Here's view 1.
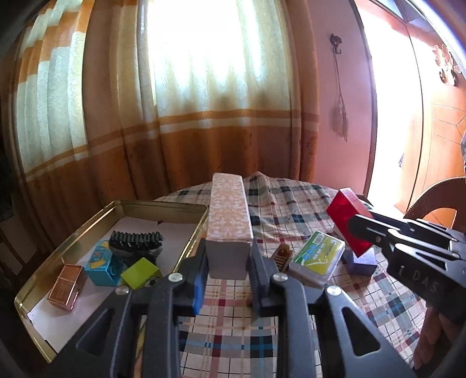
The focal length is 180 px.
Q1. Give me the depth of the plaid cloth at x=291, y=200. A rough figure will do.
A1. 35 cm

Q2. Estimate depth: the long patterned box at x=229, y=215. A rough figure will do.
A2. 11 cm

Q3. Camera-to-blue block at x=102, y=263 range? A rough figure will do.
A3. 17 cm

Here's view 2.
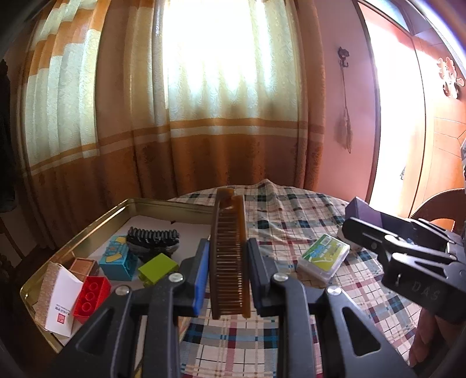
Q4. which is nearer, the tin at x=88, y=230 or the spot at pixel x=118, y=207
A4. The tin at x=88, y=230

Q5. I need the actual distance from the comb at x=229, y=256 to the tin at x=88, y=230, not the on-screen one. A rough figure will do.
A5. 24 cm

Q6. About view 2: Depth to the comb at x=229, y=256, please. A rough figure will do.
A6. 11 cm

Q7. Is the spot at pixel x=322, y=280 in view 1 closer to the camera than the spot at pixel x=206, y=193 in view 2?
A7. Yes

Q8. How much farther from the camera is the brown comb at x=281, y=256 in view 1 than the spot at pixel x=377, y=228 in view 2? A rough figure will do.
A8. 12 cm

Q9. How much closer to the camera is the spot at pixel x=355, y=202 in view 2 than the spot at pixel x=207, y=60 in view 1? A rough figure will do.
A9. 38 cm

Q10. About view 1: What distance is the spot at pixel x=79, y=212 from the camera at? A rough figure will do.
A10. 75 cm

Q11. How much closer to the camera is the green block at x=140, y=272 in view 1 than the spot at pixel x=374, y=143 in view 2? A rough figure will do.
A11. 59 cm

